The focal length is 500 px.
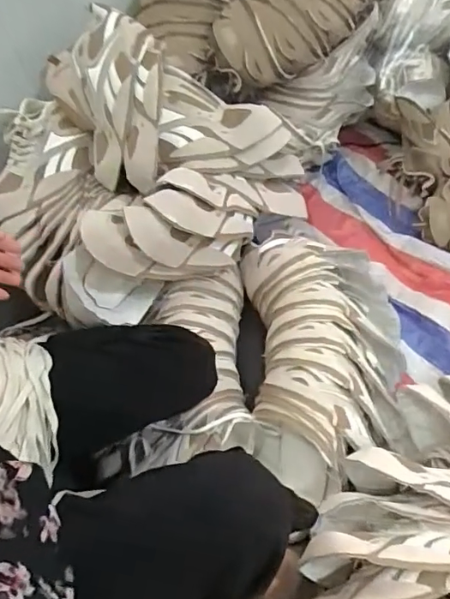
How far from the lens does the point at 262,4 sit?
31.93 inches

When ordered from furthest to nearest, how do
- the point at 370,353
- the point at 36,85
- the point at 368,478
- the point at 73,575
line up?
the point at 36,85 > the point at 370,353 > the point at 368,478 > the point at 73,575

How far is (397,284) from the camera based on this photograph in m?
0.900

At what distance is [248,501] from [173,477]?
6.6cm

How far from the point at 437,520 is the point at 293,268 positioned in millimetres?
394

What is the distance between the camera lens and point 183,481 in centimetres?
42.0

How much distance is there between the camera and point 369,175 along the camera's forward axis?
1.019 m

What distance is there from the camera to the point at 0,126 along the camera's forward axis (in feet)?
2.883

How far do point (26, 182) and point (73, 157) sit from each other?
8.5cm

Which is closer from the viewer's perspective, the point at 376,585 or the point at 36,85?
the point at 376,585

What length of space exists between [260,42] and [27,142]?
0.411m

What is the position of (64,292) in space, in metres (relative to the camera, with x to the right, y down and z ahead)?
(-0.214, -0.009, 0.670)

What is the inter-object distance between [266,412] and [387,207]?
0.543 m

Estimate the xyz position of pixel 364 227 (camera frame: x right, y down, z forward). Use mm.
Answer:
(273, -140, 968)

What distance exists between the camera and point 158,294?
782 mm

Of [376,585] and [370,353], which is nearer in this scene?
[376,585]

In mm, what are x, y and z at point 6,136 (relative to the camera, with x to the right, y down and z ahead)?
(-371, -276, 847)

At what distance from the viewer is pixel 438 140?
2.981 feet

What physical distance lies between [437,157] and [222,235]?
1.558ft

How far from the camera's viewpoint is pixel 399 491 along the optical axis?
2.151 feet

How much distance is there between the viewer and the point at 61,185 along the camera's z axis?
0.796m

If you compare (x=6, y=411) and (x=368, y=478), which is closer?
(x=6, y=411)

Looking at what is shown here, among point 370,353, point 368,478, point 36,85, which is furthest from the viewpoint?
point 36,85
